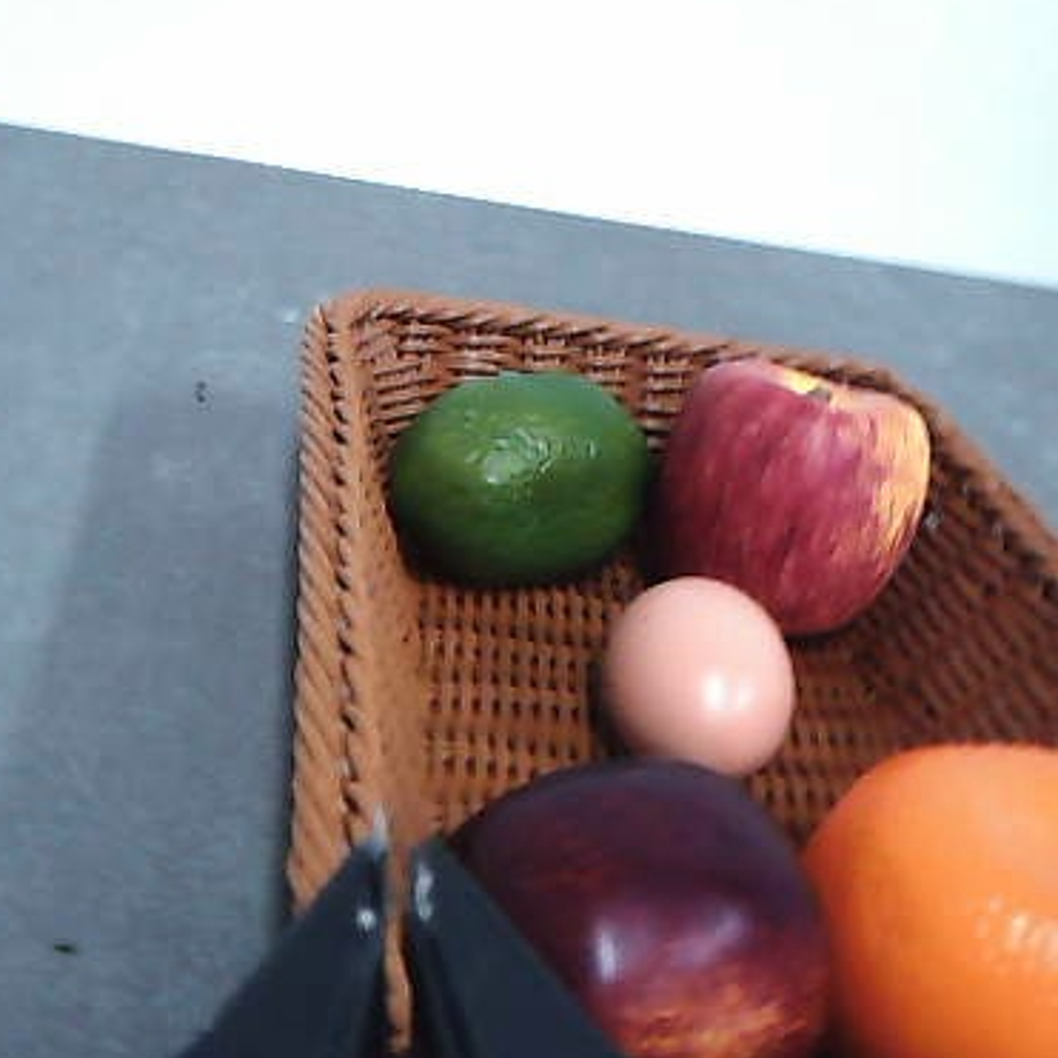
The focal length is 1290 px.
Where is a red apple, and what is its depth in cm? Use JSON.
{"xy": [794, 474], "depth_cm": 33.3}
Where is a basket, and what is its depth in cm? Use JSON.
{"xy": [440, 688], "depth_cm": 32.5}
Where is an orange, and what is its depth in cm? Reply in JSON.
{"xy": [1048, 945], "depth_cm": 20.7}
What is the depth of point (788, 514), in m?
0.335
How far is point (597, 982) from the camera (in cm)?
19.2
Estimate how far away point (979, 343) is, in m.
0.668
